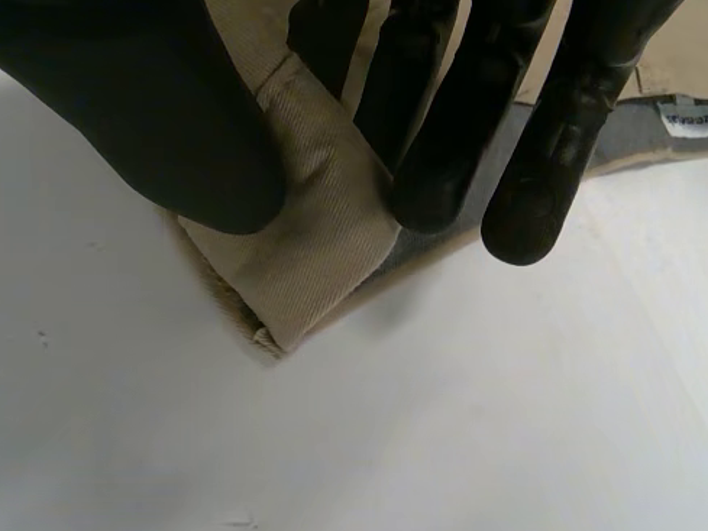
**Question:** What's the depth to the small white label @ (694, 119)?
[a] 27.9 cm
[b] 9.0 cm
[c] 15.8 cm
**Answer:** a

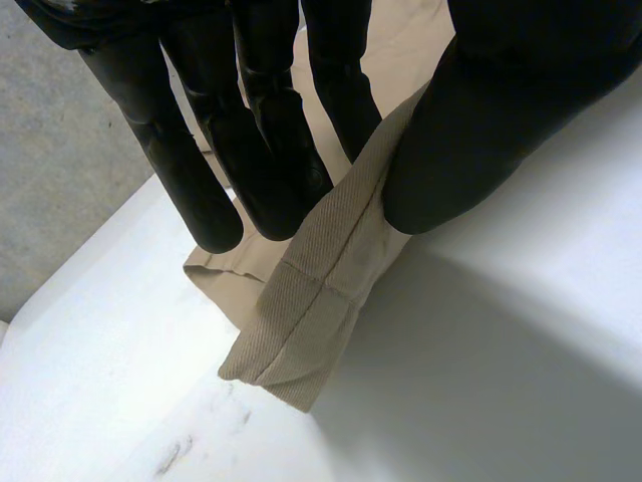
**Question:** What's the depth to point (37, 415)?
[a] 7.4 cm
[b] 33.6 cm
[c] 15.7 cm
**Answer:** b

